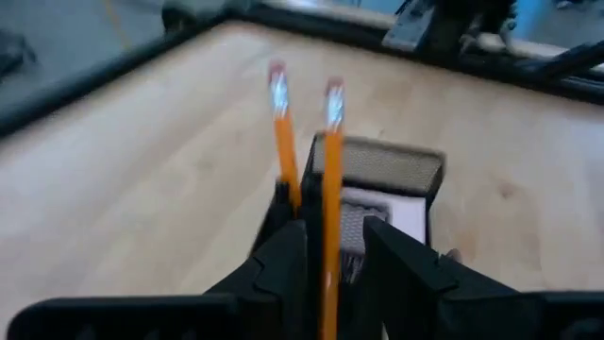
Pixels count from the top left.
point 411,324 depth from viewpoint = 7.1 cm
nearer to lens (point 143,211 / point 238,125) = point 143,211
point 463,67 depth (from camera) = 44.2 cm
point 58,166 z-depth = 28.8 cm
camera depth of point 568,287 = 22.1 cm
